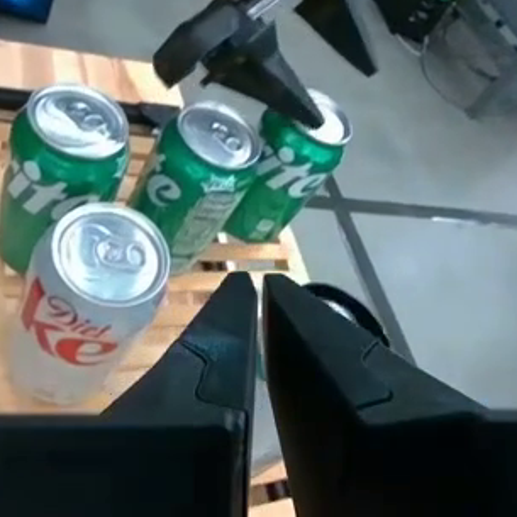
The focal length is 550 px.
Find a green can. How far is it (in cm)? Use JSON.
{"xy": [72, 127], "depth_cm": 28.1}
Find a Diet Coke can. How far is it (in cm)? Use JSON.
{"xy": [102, 261], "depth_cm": 24.3}
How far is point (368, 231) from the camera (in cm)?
212.5
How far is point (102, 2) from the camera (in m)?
2.370
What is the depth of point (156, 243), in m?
0.260
